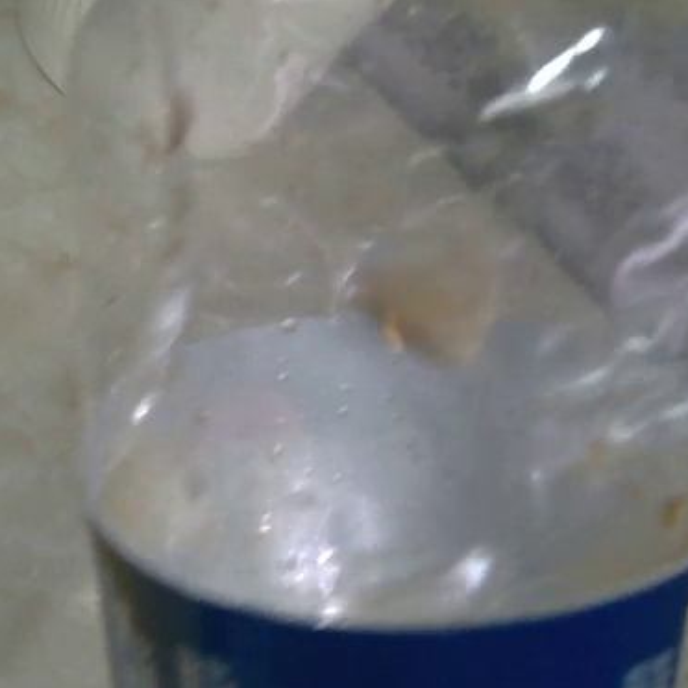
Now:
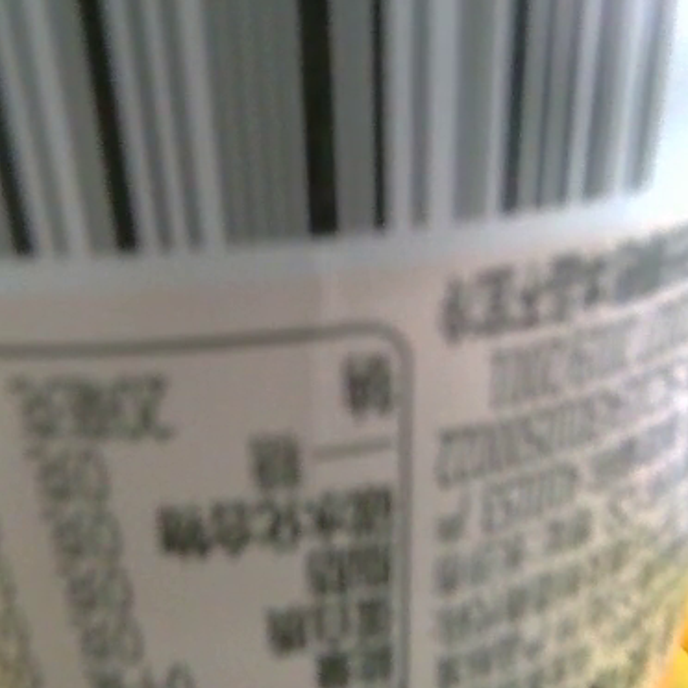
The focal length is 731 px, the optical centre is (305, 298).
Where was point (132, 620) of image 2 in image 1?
moved
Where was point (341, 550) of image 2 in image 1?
out of view
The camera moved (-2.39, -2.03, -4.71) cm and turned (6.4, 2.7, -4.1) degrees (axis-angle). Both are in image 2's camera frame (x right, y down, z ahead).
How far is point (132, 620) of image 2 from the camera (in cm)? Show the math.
In image 1: it moved, so can't triangulate
Depth ~ 4.4 cm
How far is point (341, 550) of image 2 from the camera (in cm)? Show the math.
In image 1: out of view, so can't triangulate
Depth ~ 4.4 cm
